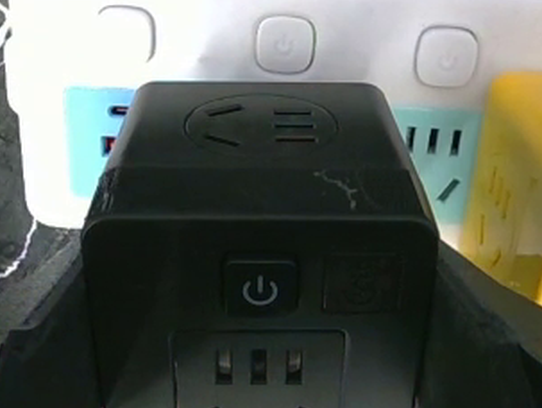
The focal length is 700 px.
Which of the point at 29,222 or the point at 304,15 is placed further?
the point at 29,222

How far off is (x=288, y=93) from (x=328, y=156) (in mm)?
27

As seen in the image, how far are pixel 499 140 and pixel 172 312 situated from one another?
96 millimetres

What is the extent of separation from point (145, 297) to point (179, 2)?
89 millimetres

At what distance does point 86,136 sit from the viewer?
191mm

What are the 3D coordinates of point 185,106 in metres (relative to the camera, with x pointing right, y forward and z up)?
(-0.018, 0.143, 0.020)

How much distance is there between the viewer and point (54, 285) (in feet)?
0.361

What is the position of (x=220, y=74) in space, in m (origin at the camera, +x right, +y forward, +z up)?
(-0.013, 0.183, 0.034)

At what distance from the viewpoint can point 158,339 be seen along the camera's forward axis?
4.75 inches

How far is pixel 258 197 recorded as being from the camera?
115 mm

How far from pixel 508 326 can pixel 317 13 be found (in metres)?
0.108

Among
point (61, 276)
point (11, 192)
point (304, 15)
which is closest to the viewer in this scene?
point (61, 276)

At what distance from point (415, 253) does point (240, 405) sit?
1.63 inches

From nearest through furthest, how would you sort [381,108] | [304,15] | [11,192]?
[381,108] < [304,15] < [11,192]

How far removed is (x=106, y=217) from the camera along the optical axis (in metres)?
0.112

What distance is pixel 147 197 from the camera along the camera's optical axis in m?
0.115

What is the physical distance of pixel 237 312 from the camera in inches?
4.65

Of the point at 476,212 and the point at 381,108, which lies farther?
the point at 476,212

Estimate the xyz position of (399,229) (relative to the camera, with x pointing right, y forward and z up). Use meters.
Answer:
(0.020, 0.112, -0.004)

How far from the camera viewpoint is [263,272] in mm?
115

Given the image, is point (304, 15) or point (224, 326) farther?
point (304, 15)

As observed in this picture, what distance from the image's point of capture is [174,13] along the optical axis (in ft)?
0.582

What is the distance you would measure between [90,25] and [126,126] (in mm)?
56
